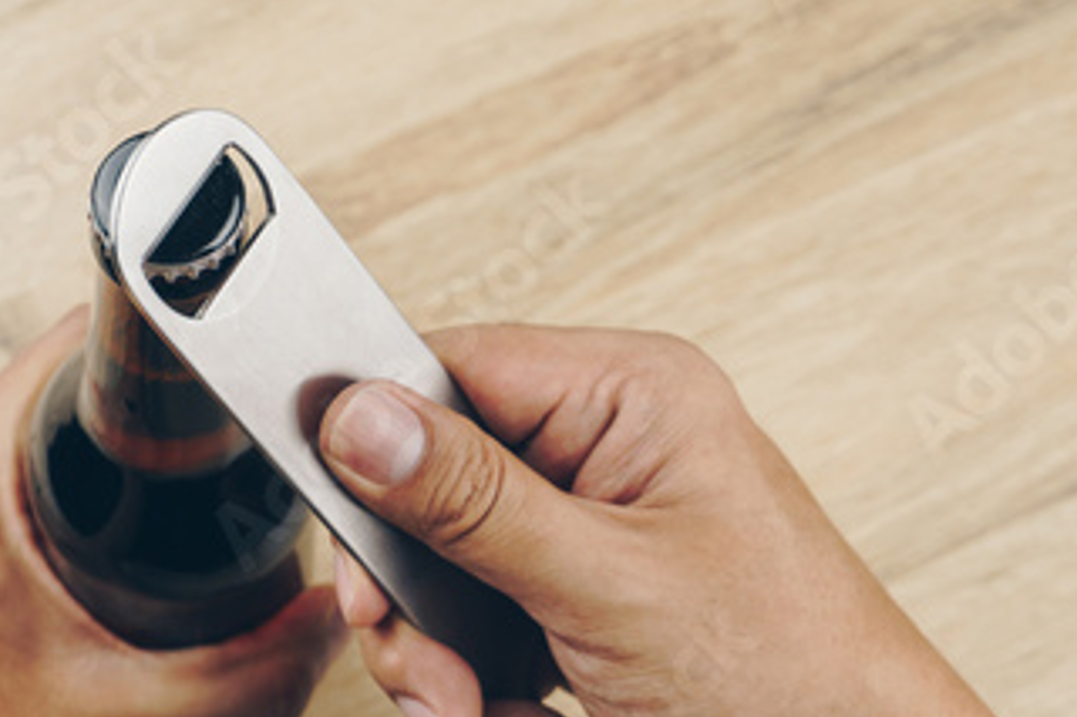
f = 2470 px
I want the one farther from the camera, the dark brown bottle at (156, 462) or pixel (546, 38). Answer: Pixel (546, 38)
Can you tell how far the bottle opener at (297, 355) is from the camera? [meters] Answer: 0.545 m
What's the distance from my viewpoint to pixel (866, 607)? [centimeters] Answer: 61.1 cm
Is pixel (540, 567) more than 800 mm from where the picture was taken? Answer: No
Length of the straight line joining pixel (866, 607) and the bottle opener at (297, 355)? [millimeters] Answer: 164 mm
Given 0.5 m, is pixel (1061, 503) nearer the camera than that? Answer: No
